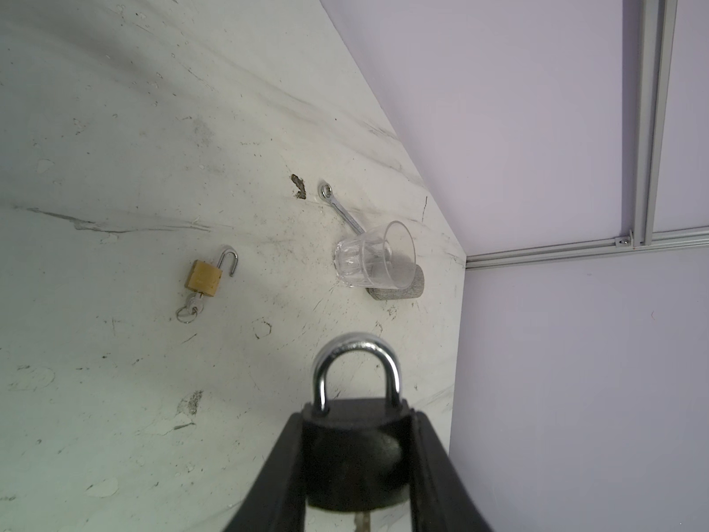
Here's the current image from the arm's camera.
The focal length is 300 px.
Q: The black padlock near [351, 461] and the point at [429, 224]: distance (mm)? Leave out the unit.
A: 638
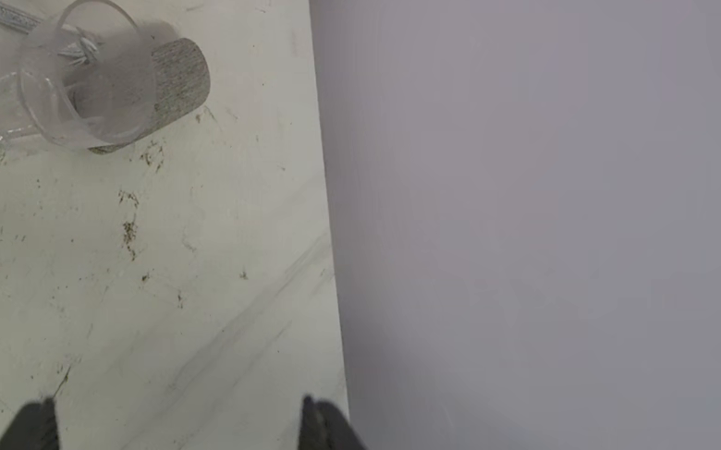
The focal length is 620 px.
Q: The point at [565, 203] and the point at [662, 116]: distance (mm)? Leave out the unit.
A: 122
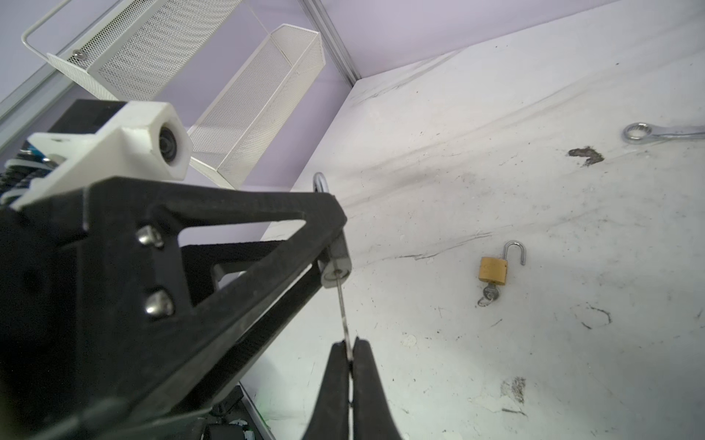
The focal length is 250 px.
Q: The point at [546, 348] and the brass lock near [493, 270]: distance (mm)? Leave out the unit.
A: 74
